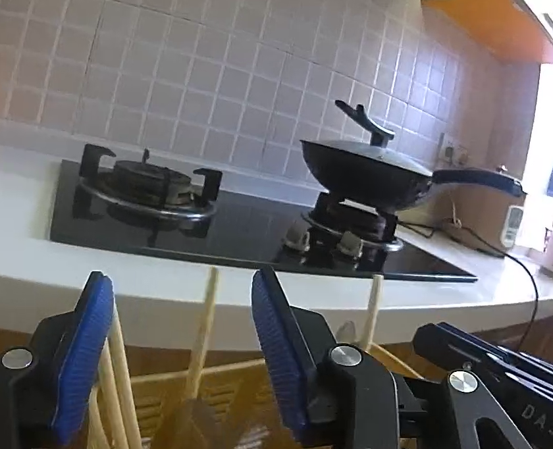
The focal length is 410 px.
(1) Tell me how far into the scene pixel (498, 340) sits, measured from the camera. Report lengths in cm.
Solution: 68.2
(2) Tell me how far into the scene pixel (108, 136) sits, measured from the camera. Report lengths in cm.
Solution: 79.6
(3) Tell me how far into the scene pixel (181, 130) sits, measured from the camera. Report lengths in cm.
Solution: 86.9
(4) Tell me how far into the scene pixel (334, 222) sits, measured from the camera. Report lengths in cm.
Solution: 79.1
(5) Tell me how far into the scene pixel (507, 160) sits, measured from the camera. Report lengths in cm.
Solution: 135.4
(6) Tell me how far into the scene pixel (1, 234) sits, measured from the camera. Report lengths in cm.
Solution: 30.9
